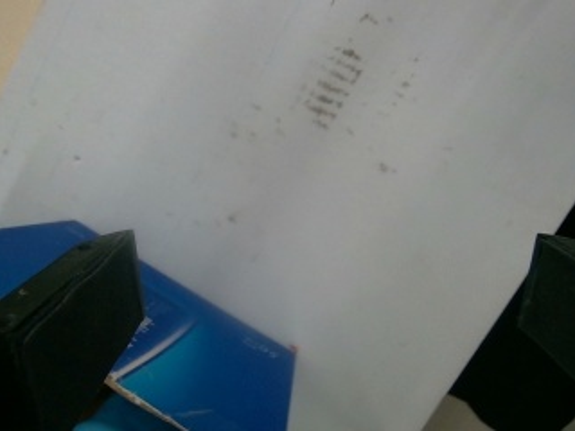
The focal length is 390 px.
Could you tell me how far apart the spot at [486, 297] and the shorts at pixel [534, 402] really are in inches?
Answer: I'd need a view that shows the shorts, and this one doesn't.
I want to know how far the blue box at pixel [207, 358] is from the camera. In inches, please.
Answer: 10.8 inches.
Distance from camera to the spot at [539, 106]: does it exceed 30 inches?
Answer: No.
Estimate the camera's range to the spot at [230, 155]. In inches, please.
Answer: It's roughly 14.0 inches from the lens.
